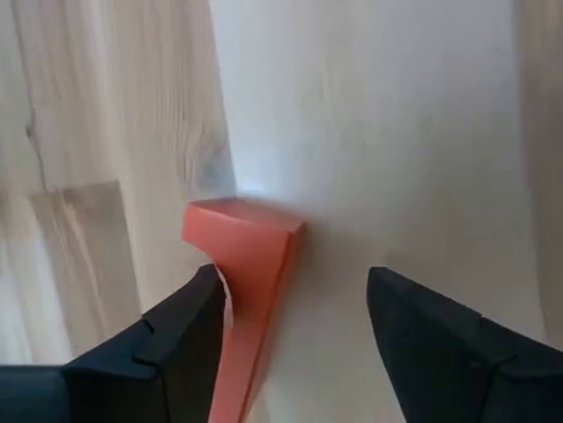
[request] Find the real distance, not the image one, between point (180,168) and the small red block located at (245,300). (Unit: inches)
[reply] 2.2
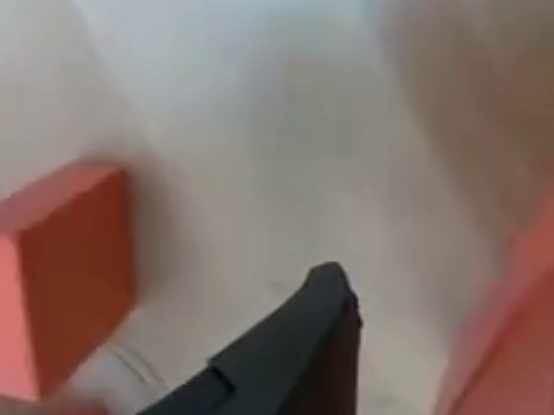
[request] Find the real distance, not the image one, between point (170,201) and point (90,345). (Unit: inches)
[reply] 1.1
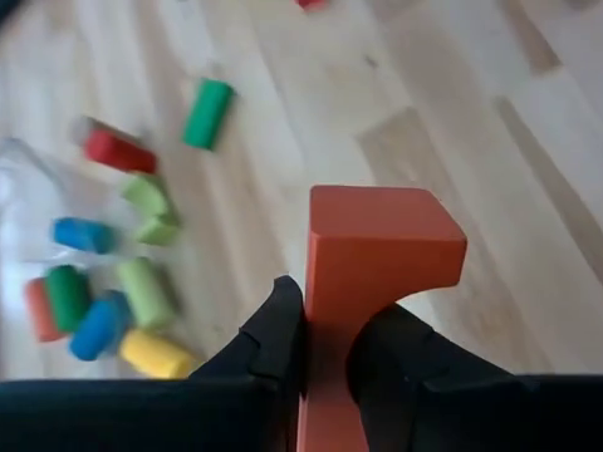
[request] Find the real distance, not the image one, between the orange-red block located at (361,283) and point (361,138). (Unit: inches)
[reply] 9.5
